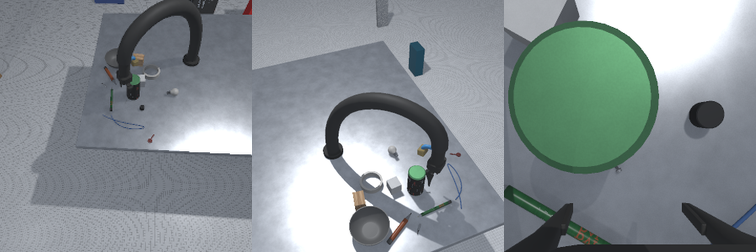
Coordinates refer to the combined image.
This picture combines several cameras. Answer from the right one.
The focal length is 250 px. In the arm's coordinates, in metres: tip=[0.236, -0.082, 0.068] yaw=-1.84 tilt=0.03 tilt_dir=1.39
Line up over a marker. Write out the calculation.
Marker: pixel (546, 213)
Where the gripper would land: (620, 171)
Gap right in the picture ≈ -0.069 m
Gap up in the picture ≈ -0.037 m
Picture right, in the arm's axes = (cos(yaw), sin(yaw)) = (cos(-1.84), sin(-1.84)) = (-0.266, -0.964)
Picture up, in the arm's axes = (-sin(yaw), cos(yaw)) = (0.964, -0.266)
Move = gap right × picture right + gap up × picture up = -0.069 × (-0.266, -0.964) + (-0.037) × (0.964, -0.266) = (-0.017, 0.076) m
New position = tip + move = (0.236, -0.082) + (-0.017, 0.076) = (0.219, -0.006) m
Distance to move = √((-0.017)² + 0.076²) = 0.078 m
Already lined up (within 0.02 m)? 0.078 ≥ 0.02, so no
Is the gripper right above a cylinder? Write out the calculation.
Cylinder: pixel (706, 115)
Where the gripper would land: (620, 171)
Gap right in the picture ≈ 0.069 m
Gap up in the picture ≈ 0.051 m
Picture right, in the arm's axes = (cos(yaw), sin(yaw)) = (cos(-1.84), sin(-1.84)) = (-0.266, -0.964)
Picture up, in the arm's axes = (-sin(yaw), cos(yaw)) = (0.964, -0.266)
Move = gap right × picture right + gap up × picture up = 0.069 × (-0.266, -0.964) + 0.051 × (0.964, -0.266) = (0.031, -0.080) m
New position = tip + move = (0.236, -0.082) + (0.031, -0.080) = (0.267, -0.162) m
Distance to move = √(0.031² + (-0.080)²) = 0.086 m
Lined up (within 0.02 m)? 0.086 ≥ 0.02, so no
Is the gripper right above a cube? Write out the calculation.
Cube: pixel (533, 8)
Where the gripper would land: (620, 171)
Gap right in the picture ≈ -0.064 m
Gap up in the picture ≈ 0.129 m
Picture right, in the arm's axes = (cos(yaw), sin(yaw)) = (cos(-1.84), sin(-1.84)) = (-0.266, -0.964)
Picture up, in the arm's axes = (-sin(yaw), cos(yaw)) = (0.964, -0.266)
Move = gap right × picture right + gap up × picture up = -0.064 × (-0.266, -0.964) + 0.129 × (0.964, -0.266) = (0.141, 0.027) m
New position = tip + move = (0.236, -0.082) + (0.141, 0.027) = (0.377, -0.055) m
Distance to move = √(0.141² + 0.027²) = 0.144 m
Lined up (within 0.02 m)? 0.144 ≥ 0.02, so no
